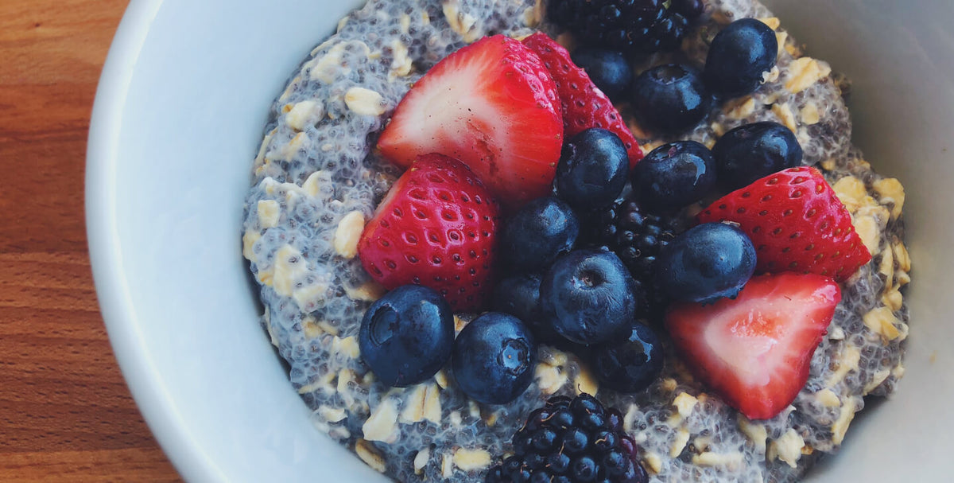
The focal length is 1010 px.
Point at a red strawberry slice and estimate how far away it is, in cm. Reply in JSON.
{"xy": [485, 118], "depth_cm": 17.5}
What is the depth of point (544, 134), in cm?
17.3
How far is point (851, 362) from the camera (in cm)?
17.8
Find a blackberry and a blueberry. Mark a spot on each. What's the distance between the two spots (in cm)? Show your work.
Blackberry: pixel (635, 235), depth ~ 17.3 cm
Blueberry: pixel (406, 335), depth ~ 15.7 cm
Gap across the image ~ 4.1 cm
Depth gap = 17.3 - 15.7 = 1.6 cm
Total distance = sqrt(gap across the image**2 + depth gap**2) = sqrt(4.1**2 + 1.6**2) = 4.4 cm
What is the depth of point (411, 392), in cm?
16.7
